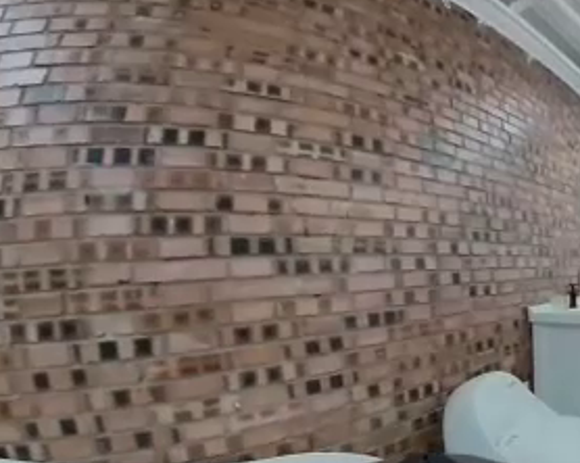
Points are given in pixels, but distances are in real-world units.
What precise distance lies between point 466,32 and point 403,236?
122.6 cm

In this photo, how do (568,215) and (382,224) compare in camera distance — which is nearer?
(382,224)

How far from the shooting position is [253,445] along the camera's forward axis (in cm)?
82.8

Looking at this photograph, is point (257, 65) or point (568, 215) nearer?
point (257, 65)

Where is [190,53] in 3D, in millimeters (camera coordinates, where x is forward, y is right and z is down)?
(983, -326, -539)

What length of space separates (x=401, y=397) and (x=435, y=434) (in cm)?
25.6

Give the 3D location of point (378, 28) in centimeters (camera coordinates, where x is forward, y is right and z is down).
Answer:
(120.8, 29.8, -85.3)

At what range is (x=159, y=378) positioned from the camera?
0.814 m

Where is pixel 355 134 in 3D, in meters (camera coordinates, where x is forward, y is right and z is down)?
(1.092, 0.211, -0.341)

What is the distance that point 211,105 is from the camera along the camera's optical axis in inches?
38.42

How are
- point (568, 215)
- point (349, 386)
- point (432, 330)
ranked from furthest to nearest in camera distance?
point (568, 215) > point (432, 330) > point (349, 386)

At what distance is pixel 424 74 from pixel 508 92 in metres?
0.631

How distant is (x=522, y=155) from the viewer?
4.536 feet

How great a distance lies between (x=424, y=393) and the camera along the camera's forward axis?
3.252 feet

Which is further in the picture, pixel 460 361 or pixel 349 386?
pixel 460 361

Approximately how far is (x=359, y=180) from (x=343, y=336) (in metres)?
0.525

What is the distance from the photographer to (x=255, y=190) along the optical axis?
969 millimetres

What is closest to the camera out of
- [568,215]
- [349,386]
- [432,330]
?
[349,386]

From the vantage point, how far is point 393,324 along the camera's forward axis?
1011mm

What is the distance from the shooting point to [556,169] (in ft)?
4.863

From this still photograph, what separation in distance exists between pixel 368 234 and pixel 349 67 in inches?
24.55

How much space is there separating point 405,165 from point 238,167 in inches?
23.32

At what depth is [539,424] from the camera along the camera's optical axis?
0.700 metres
